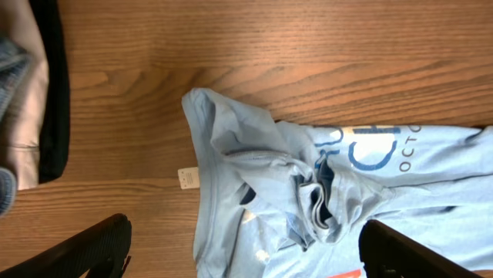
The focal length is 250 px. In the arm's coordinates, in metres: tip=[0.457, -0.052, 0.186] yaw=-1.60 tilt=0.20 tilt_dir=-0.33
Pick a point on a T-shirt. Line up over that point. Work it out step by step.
T-shirt: pixel (323, 177)
Going straight down, the gripper lands at: (236, 125)
Gap right in the picture ≈ 0.101 m
Gap up in the picture ≈ -0.061 m
Picture right, in the arm's axes = (cos(yaw), sin(yaw)) = (cos(-1.60), sin(-1.60)) = (-0.029, -1.000)
Picture up, in the arm's axes = (-sin(yaw), cos(yaw)) = (1.000, -0.029)
Move = gap right * picture right + gap up * picture up = 0.101 * (-0.029, -1.000) + (-0.061) * (1.000, -0.029) = (-0.064, -0.099) m
Target = tip + move = (0.457, -0.052) + (-0.064, -0.099) = (0.393, -0.151) m
Distance to move = sqrt((-0.064)^2 + (-0.099)^2) = 0.118 m
Lined up to begin with (within 0.02 m)? 0.118 >= 0.02, so no
